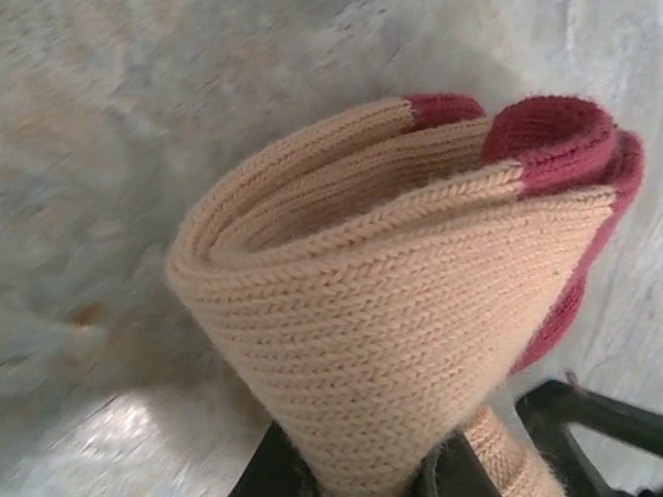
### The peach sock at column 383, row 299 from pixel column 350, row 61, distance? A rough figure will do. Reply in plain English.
About 6 centimetres, straight-line.

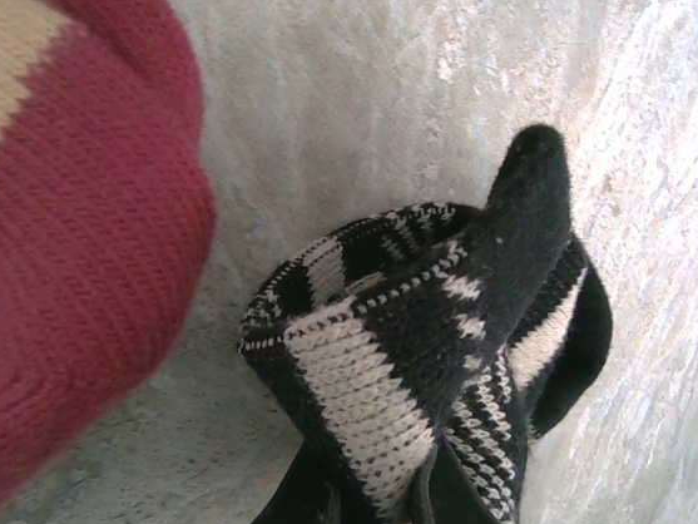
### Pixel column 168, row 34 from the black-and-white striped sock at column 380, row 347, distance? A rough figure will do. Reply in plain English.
About 5 centimetres, straight-line.

